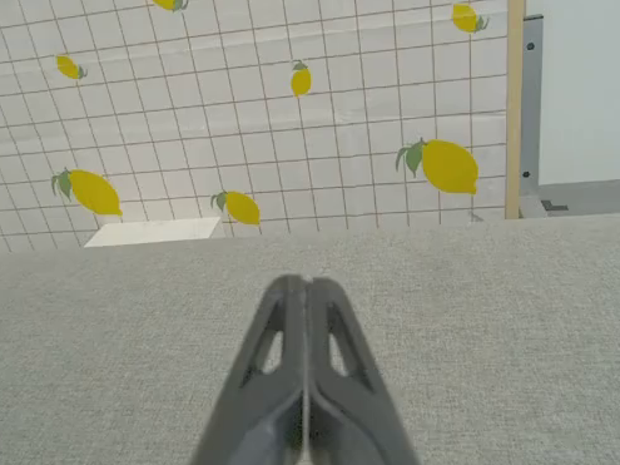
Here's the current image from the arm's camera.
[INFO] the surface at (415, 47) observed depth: 0.849 m
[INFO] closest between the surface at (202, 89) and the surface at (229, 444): The surface at (229, 444)
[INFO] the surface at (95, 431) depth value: 0.290 m
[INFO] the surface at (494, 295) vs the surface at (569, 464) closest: The surface at (569, 464)
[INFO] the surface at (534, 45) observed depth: 0.987 m
